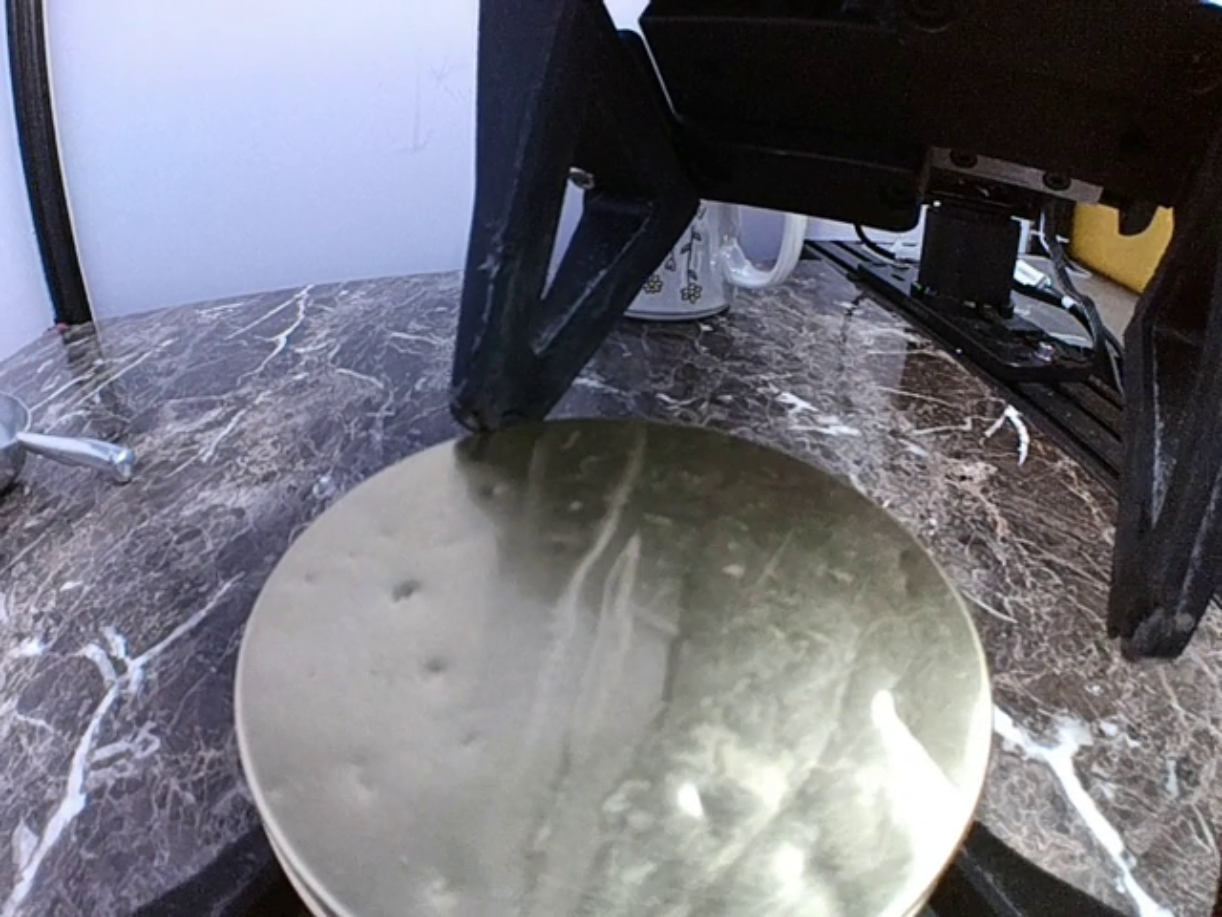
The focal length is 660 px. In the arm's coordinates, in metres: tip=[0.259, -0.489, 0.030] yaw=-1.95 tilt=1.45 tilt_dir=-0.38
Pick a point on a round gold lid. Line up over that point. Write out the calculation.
Round gold lid: pixel (583, 667)
Where the gripper would land: (611, 809)
Offset right in the picture ≈ -0.001 m
Offset up in the picture ≈ -0.007 m, after correcting for the viewing angle (in raw pixels, the point is above the landing spot)
Picture right, in the arm's axes = (cos(yaw), sin(yaw)) = (cos(-1.95), sin(-1.95)) = (-0.370, -0.929)
Picture up, in the arm's axes = (-sin(yaw), cos(yaw)) = (0.929, -0.370)
Move = offset right · picture right + offset up · picture up = -0.001 · (-0.370, -0.929) + (-0.007) · (0.929, -0.370) = (-0.006, 0.004) m
New position = tip + move = (0.259, -0.489) + (-0.006, 0.004) = (0.253, -0.485) m
Distance to move = √((-0.006)² + 0.004²) = 0.007 m
Lined up before the move (within 0.02 m)? 0.007 < 0.02, so yes
